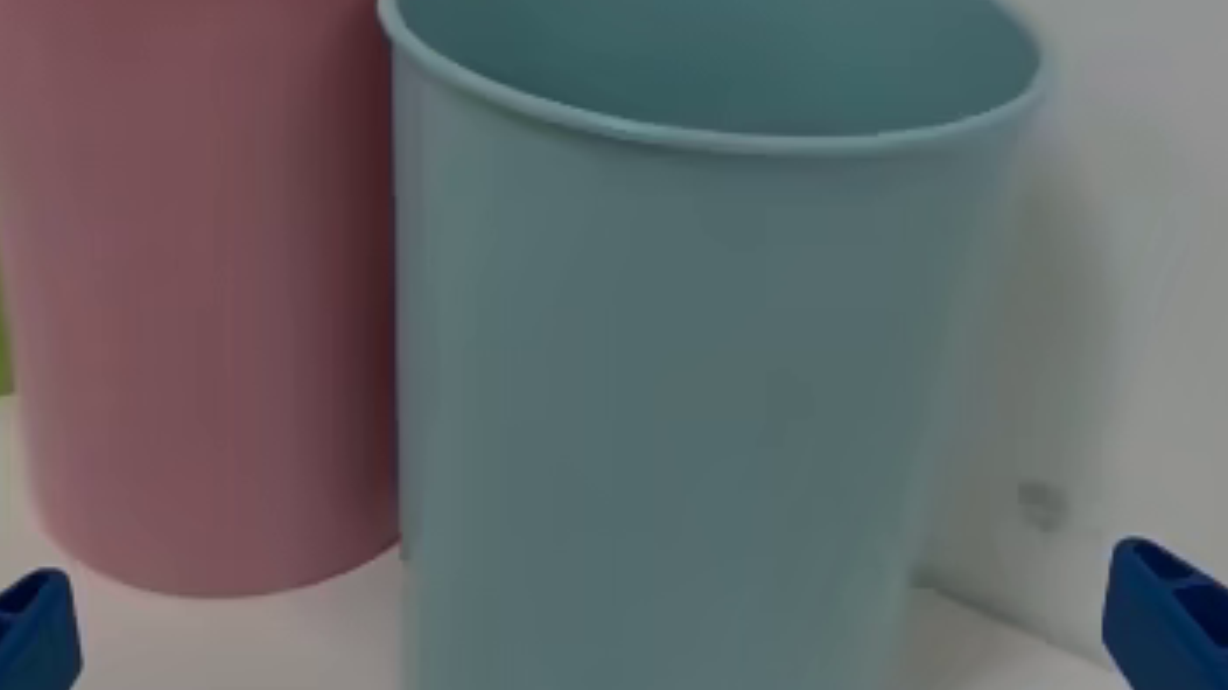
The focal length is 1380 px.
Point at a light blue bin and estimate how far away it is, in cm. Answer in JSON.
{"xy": [683, 302], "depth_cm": 29.3}
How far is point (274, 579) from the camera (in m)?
0.46
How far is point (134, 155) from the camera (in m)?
0.38
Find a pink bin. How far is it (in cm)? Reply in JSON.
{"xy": [180, 92], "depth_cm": 37.5}
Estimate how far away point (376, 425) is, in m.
0.46
